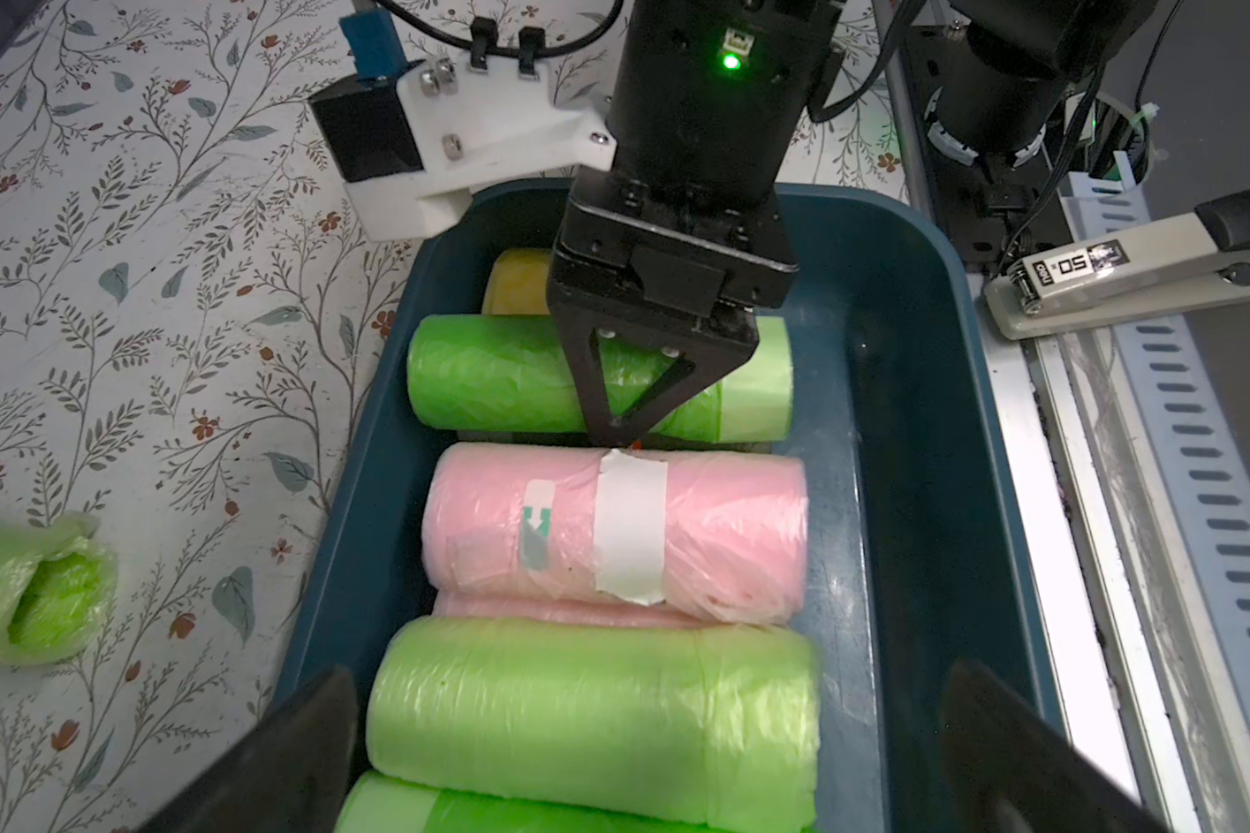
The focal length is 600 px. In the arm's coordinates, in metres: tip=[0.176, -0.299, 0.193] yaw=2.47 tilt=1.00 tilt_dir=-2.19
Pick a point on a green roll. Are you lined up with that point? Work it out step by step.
Green roll: pixel (3, 593)
Where the gripper would land if it went straight down: (667, 708)
Error right in the image ≈ -0.269 m
Error up in the image ≈ 0.040 m
Image right, in the arm's axes = (cos(yaw), sin(yaw)) = (cos(2.47), sin(2.47)) = (-0.783, 0.622)
Image up, in the arm's axes = (-sin(yaw), cos(yaw)) = (-0.622, -0.783)
Move = error right · image right + error up · image up = -0.269 · (-0.783, 0.622) + 0.040 · (-0.622, -0.783) = (0.186, -0.199) m
Target = tip + move = (0.176, -0.299) + (0.186, -0.199) = (0.362, -0.498) m
Length of the move = √(0.186² + (-0.199)²) = 0.272 m
Lined up (within 0.02 m)? 0.272 ≥ 0.02, so no
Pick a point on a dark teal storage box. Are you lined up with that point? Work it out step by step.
Dark teal storage box: pixel (922, 596)
Where the gripper would land if it went straight down: (667, 708)
Error right in the image ≈ 0.104 m
Error up in the image ≈ 0.039 m
Image right, in the arm's axes = (cos(yaw), sin(yaw)) = (cos(2.47), sin(2.47)) = (-0.783, 0.622)
Image up, in the arm's axes = (-sin(yaw), cos(yaw)) = (-0.622, -0.783)
Move = error right · image right + error up · image up = 0.104 · (-0.783, 0.622) + 0.039 · (-0.622, -0.783) = (-0.106, 0.034) m
Target = tip + move = (0.176, -0.299) + (-0.106, 0.034) = (0.070, -0.265) m
Length of the move = √((-0.106)² + 0.034²) = 0.111 m
Lined up (within 0.02 m)? 0.111 ≥ 0.02, so no
